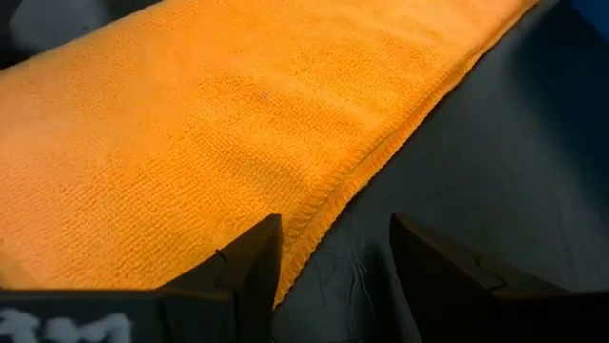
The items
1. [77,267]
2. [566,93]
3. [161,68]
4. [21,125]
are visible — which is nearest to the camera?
[77,267]

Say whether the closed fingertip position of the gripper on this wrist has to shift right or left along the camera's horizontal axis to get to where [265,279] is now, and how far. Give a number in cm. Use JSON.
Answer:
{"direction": "left", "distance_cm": 2.1}

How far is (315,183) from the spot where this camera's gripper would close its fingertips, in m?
0.02

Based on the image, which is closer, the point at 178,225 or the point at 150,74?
the point at 178,225

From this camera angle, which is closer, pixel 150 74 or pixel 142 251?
pixel 142 251

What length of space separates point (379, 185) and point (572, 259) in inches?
3.24

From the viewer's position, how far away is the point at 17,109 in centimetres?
12.4

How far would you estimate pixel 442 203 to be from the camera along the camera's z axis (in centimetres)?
13.2

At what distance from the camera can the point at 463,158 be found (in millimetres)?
148

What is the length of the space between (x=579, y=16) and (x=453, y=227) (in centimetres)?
24.1

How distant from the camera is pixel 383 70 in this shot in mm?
163

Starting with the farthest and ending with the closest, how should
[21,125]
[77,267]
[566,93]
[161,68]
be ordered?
1. [566,93]
2. [161,68]
3. [21,125]
4. [77,267]

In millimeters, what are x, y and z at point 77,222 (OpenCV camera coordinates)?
(-78, 17, 105)

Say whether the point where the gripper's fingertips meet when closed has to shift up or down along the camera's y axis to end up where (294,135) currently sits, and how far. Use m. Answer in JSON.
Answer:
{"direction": "up", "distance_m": 0.034}

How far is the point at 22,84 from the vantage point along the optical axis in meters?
0.13

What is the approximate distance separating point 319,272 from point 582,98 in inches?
7.72

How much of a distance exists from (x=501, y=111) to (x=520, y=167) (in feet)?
0.12

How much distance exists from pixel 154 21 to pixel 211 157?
9.0 centimetres

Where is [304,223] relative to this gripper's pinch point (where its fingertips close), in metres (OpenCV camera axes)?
(-0.011, 0.000, 0.006)

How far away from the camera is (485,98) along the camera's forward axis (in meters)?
0.17

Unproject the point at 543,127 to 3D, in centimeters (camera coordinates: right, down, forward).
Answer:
(13.0, -2.5, 16.7)

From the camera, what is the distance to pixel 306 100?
14.3 centimetres

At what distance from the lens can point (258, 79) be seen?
0.15 meters

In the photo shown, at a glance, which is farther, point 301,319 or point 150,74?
point 150,74

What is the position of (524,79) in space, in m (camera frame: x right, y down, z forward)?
(0.136, -0.058, 0.189)

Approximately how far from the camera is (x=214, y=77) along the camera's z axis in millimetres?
145

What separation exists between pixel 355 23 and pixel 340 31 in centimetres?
1.3
